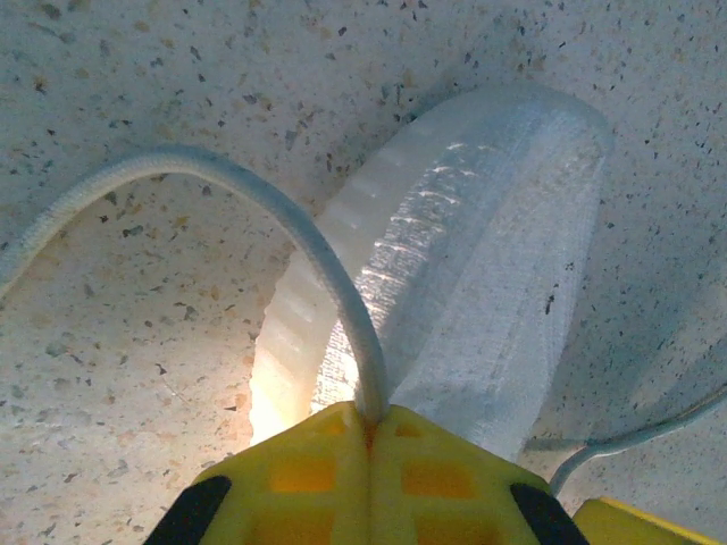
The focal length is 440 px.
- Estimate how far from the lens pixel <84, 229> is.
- 90 mm.
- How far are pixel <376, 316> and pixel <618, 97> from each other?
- About 120 mm, straight-line.
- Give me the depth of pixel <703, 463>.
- It's roughly 269 mm from the lens.
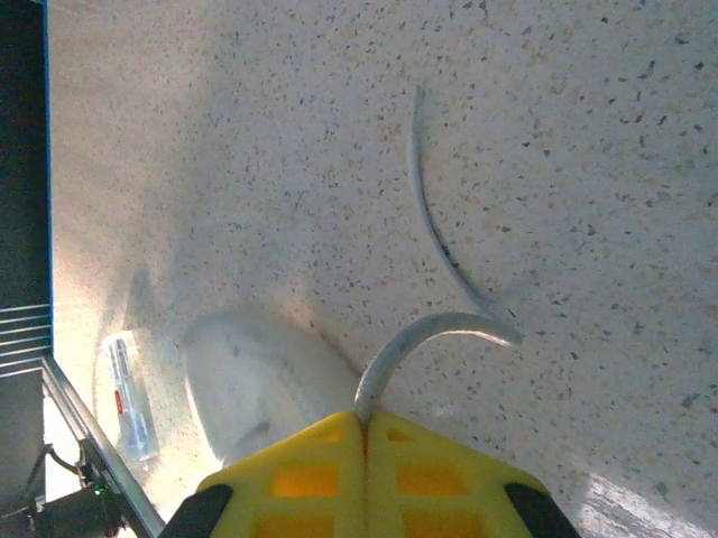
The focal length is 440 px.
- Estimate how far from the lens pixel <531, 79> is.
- 159 mm.
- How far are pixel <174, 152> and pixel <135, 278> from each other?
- About 145 mm, straight-line.
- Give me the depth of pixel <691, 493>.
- It's roughly 138 mm from the lens.
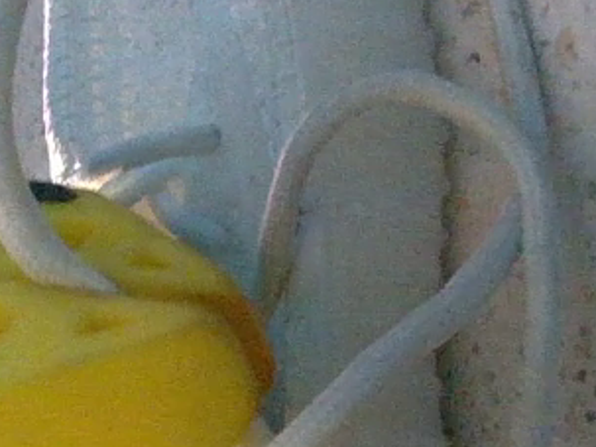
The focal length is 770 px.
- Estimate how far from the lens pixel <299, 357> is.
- 115 mm.
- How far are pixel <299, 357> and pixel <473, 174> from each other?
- About 41 mm, straight-line.
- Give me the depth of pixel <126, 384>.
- It's roughly 80 mm from the lens.
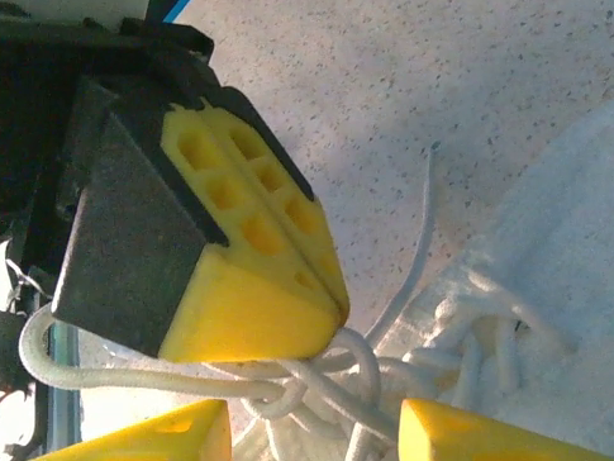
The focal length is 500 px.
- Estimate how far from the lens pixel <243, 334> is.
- 110 mm.
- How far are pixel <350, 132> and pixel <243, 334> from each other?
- About 191 mm, straight-line.
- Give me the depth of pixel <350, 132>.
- It's roughly 280 mm from the lens.
